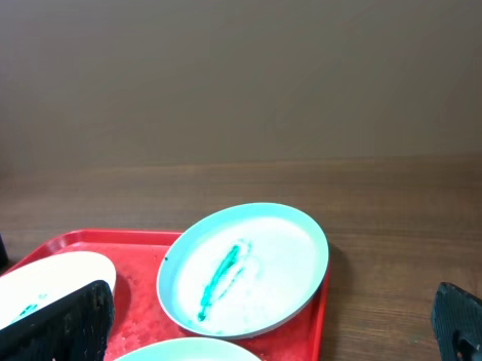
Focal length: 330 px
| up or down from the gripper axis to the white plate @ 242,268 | down |
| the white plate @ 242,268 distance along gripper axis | 217 mm |
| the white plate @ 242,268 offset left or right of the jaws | 35 mm left |
